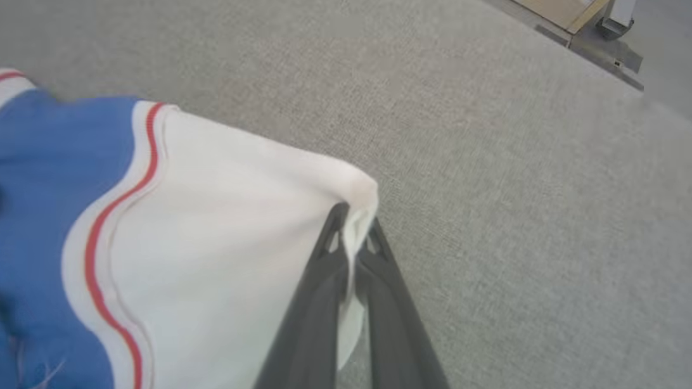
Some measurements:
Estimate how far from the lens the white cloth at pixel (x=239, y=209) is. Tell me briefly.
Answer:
That's 0.131 m.
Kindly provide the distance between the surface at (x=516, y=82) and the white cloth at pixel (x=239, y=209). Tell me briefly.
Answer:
Around 0.170 m.
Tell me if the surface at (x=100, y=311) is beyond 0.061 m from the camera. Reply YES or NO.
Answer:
YES
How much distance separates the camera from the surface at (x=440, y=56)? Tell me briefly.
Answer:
0.180 m.
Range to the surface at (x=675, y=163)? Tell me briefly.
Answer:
Estimated at 0.182 m.
